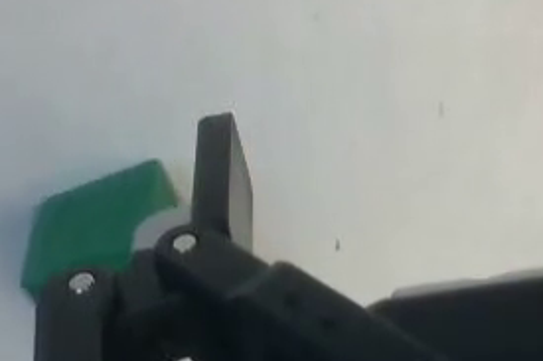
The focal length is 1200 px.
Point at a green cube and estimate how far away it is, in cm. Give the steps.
Location: (83, 225)
Endpoints: (26, 254), (176, 199)
Apparent span = sqrt((176 - 26)^2 + (254 - 199)^2) = 160 px
Actual span ≈ 5.6 cm
Distance from the camera = focal length * actual span / apparent span = 1200 * 5.6 / 160 = 42.0 cm
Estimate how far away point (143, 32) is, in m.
0.410
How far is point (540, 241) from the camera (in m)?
0.469
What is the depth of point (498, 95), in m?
0.429
